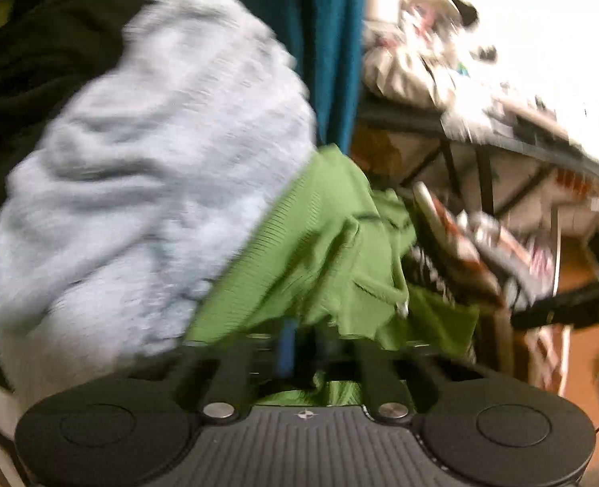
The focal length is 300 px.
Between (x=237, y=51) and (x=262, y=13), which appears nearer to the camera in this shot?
(x=237, y=51)

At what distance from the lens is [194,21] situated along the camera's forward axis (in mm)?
163

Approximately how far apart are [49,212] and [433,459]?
0.588 feet

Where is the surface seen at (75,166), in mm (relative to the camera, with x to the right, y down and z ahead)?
(-114, -40, 117)

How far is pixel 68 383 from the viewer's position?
112 millimetres

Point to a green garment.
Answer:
[324, 244]

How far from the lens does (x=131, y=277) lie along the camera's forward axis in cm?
13.7

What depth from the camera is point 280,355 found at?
0.332 ft

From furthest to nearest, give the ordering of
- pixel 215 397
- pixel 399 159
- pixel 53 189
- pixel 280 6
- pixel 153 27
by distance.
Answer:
1. pixel 399 159
2. pixel 280 6
3. pixel 153 27
4. pixel 53 189
5. pixel 215 397

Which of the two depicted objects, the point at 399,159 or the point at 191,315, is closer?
the point at 191,315

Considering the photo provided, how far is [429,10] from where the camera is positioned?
2.112ft

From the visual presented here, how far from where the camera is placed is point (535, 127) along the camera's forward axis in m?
0.534

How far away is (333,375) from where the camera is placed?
10.0 centimetres

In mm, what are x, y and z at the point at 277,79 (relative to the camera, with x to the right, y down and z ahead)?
(-17, -128, 208)

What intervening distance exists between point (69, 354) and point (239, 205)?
137mm

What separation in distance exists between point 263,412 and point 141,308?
114 millimetres

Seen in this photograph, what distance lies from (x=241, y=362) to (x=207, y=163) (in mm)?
104

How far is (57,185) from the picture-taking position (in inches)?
4.53
